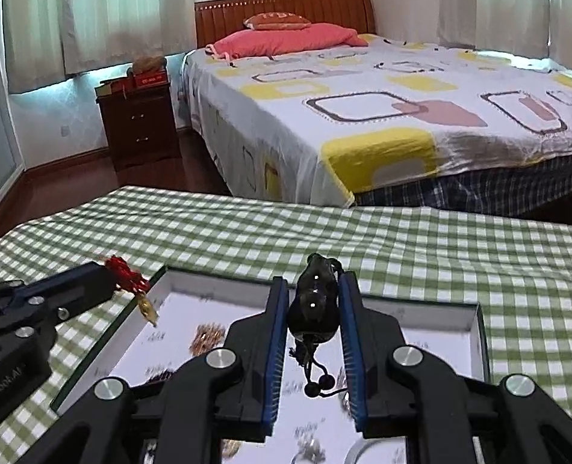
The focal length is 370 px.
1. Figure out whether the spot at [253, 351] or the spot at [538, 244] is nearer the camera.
The spot at [253, 351], it seems.
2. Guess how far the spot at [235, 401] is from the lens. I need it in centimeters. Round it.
7 centimeters.
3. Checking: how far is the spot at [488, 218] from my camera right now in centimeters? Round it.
About 49 centimeters.
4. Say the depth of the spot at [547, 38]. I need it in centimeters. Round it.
Roughly 121 centimeters.
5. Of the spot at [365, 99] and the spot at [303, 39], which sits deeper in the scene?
The spot at [303, 39], I'd say.
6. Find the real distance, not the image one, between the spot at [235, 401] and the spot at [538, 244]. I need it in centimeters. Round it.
~51 centimeters
